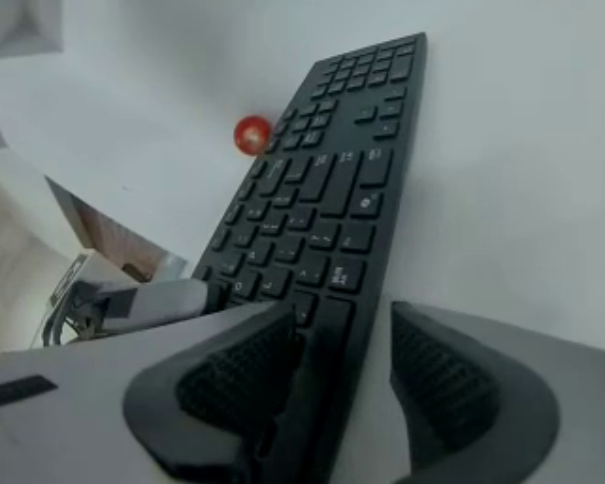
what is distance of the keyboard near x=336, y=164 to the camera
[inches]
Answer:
~6.0 in
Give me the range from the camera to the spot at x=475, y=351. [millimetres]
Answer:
~71 mm
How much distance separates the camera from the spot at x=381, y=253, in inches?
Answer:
~5.1 in
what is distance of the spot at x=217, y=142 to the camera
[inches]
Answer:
~26.2 in
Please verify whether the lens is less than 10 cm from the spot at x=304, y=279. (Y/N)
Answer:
N
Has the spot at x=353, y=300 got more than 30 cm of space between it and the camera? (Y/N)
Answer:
N
